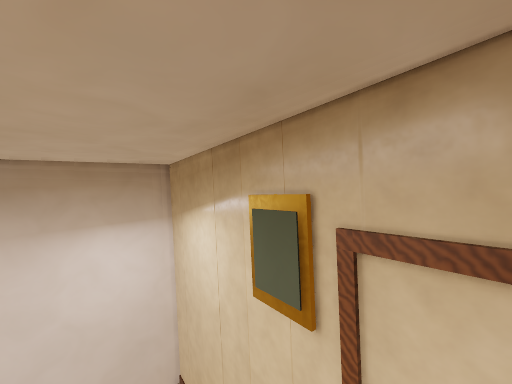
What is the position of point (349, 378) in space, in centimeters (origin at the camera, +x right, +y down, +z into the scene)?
(36.8, 73.5, 85.6)

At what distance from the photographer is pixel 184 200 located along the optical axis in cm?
230.0

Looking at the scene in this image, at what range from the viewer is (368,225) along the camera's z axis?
795 mm

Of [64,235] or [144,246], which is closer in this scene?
[64,235]

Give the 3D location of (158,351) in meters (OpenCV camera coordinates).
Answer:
(-1.145, 1.873, 2.550)

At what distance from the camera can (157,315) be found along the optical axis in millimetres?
2550

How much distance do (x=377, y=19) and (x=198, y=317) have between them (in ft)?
8.083

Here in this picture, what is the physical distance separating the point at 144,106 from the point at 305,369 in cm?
140.7

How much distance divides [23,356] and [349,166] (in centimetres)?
301.3

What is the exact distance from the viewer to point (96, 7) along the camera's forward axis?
39.8 cm

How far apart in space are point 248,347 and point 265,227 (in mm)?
906

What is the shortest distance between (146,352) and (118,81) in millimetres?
2940

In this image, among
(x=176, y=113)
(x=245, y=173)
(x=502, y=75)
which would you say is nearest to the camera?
(x=502, y=75)

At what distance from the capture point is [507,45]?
51.7cm

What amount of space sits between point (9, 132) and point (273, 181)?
138.2cm

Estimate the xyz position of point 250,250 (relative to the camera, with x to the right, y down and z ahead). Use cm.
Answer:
(-3.5, 37.4, 139.0)

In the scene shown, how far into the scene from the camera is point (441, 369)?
0.645 meters

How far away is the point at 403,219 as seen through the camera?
70.5 cm

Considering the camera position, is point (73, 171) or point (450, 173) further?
point (73, 171)

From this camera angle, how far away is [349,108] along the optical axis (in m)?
0.831

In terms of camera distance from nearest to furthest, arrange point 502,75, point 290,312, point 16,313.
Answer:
point 502,75
point 290,312
point 16,313

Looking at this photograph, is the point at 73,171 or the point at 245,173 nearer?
the point at 245,173

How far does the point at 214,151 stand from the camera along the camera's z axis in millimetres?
1715
